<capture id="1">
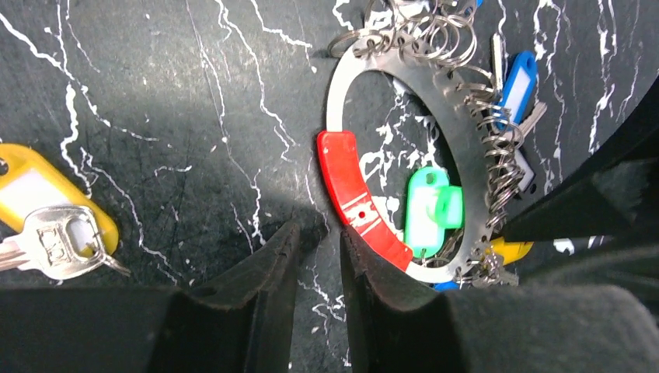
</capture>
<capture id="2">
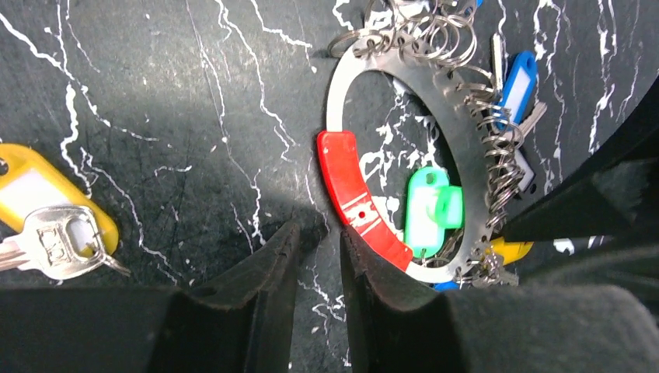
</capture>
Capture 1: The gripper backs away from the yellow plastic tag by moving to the right.
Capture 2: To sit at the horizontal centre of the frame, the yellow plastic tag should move right.
